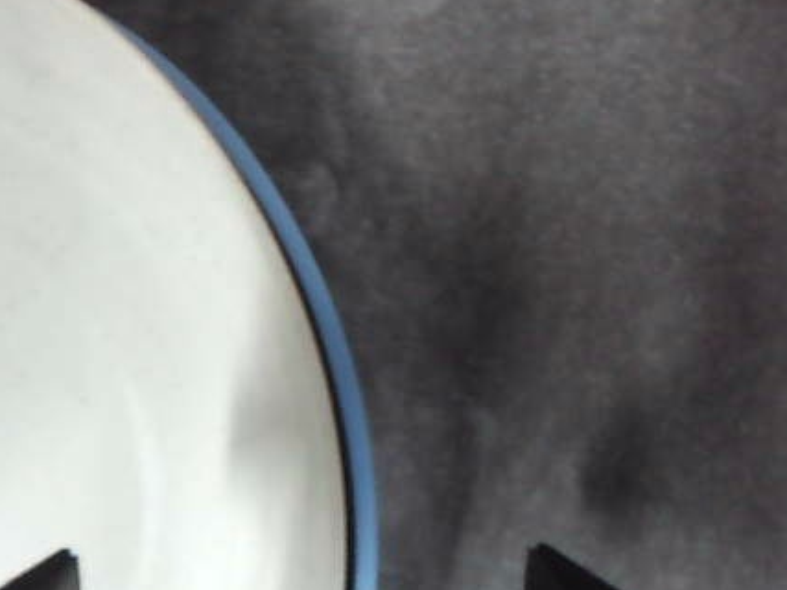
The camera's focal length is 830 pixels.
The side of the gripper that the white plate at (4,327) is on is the left.
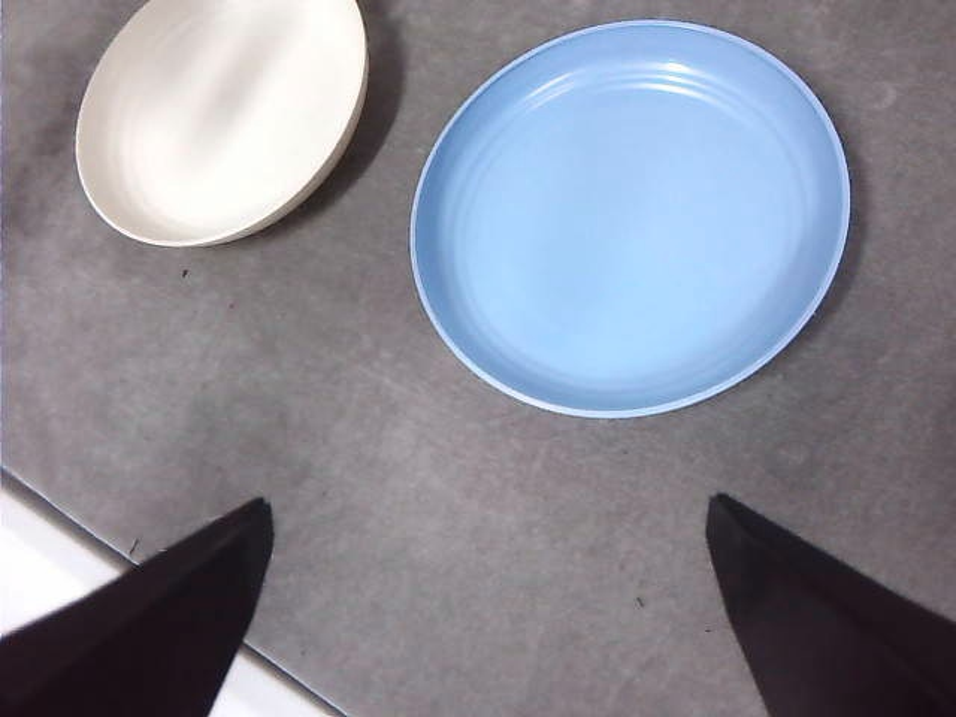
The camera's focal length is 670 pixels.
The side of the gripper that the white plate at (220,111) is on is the left.
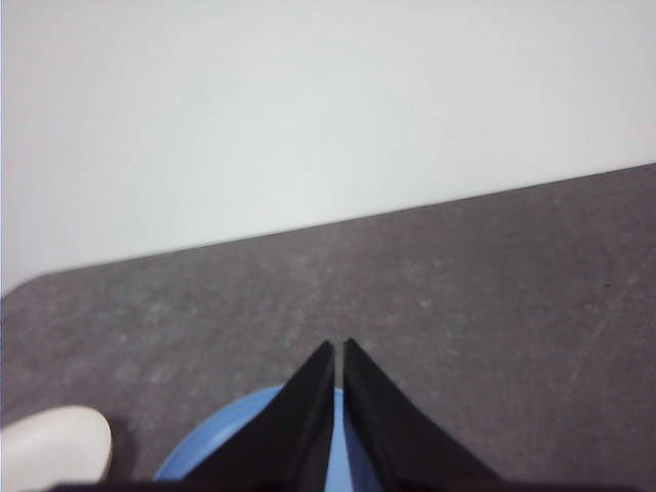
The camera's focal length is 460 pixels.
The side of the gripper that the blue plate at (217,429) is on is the left.
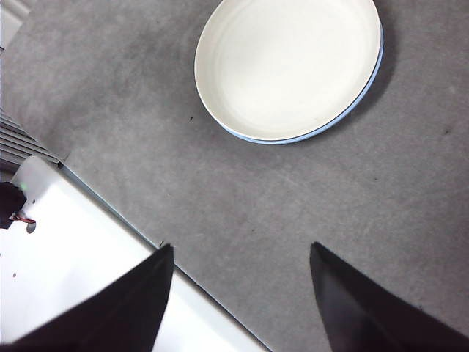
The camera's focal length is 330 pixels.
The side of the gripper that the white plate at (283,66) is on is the right.
